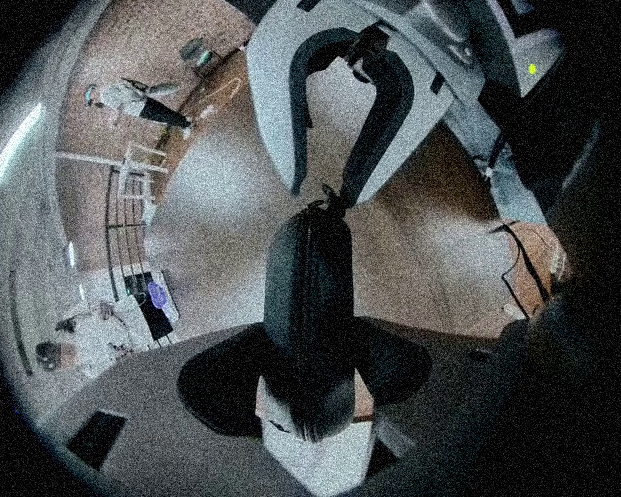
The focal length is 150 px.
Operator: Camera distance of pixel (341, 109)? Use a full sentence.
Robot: Looking through the camera, pixel (341, 109) is about 8.5 in away.
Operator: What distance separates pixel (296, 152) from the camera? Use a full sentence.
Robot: The range from the camera to pixel (296, 152) is 3.0 in.
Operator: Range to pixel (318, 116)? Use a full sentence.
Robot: In camera coordinates, pixel (318, 116) has a depth of 9.1 in.
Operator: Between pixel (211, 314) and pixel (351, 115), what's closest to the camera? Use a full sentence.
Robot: Looking at pixel (211, 314) and pixel (351, 115), the camera sits closer to pixel (351, 115).
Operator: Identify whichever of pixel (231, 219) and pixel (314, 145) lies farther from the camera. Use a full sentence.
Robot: Comparing pixel (231, 219) with pixel (314, 145), the object at greater depth is pixel (231, 219).
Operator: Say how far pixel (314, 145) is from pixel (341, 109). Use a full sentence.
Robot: The direct distance between pixel (314, 145) and pixel (341, 109) works out to 3.7 in.
